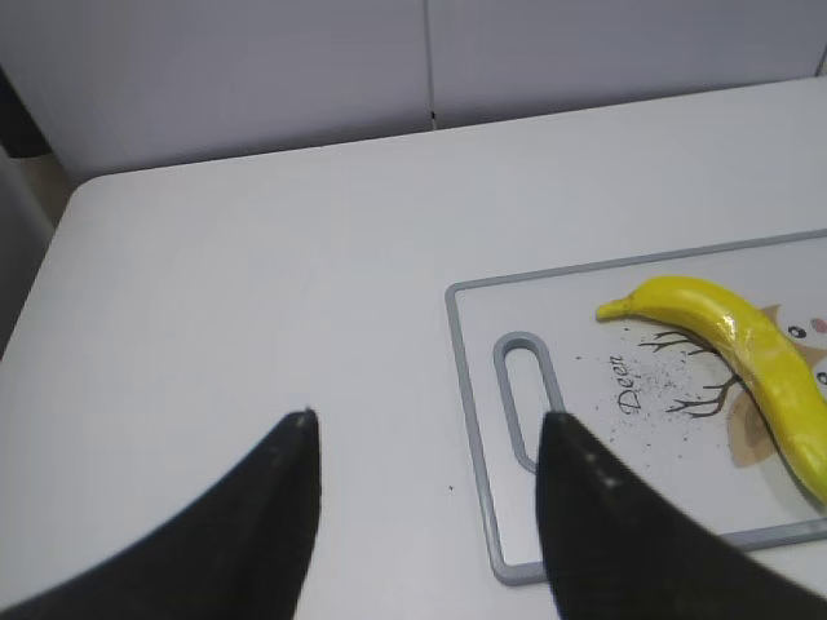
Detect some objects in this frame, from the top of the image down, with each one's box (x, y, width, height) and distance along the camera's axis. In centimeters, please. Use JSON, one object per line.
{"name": "white cutting board", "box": [448, 236, 379, 328], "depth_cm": 42.5}
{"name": "yellow banana", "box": [597, 276, 230, 228], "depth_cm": 39.8}

